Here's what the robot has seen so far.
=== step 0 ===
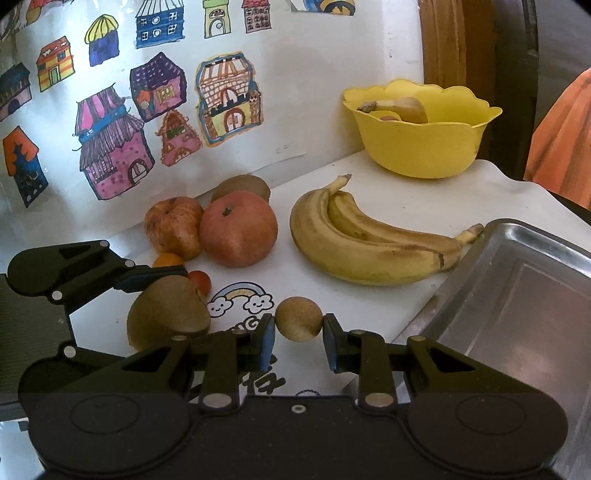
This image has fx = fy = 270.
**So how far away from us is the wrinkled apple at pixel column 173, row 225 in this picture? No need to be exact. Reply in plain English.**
The depth is 0.23 m.

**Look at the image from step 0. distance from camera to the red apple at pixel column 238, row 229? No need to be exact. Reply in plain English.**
0.22 m from the camera.

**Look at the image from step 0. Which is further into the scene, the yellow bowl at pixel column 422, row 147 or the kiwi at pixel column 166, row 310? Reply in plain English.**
The yellow bowl, I'd say.

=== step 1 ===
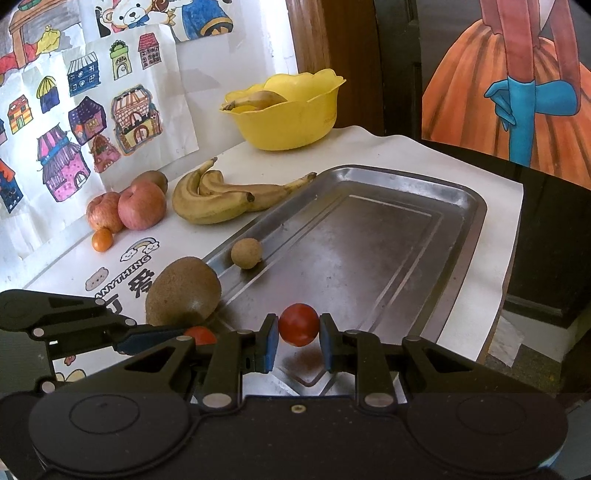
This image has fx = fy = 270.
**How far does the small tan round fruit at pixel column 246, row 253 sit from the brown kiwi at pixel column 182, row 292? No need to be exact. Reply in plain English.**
Best guess: 0.07 m.

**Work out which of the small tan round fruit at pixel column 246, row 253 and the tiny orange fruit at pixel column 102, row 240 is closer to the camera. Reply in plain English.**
That would be the small tan round fruit.

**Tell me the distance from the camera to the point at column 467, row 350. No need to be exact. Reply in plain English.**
Maybe 0.15 m.

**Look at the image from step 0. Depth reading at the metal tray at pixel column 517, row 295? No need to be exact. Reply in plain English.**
Somewhere near 0.17 m.

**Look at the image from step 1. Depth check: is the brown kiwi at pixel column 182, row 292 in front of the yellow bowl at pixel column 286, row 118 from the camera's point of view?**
yes

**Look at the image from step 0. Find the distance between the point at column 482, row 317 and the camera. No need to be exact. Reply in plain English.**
Maybe 0.17 m.

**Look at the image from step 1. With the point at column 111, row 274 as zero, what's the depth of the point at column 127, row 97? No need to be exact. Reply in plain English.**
The gap is 0.04 m.

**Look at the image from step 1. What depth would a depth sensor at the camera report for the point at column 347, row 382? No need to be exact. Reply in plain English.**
The depth is 0.15 m.

